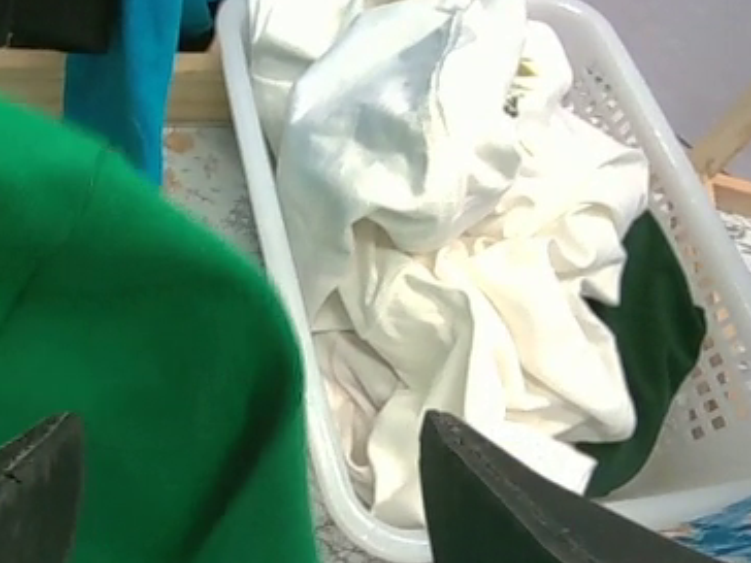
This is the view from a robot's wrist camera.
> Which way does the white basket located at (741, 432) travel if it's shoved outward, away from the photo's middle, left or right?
right
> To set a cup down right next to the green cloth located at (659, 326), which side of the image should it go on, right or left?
right
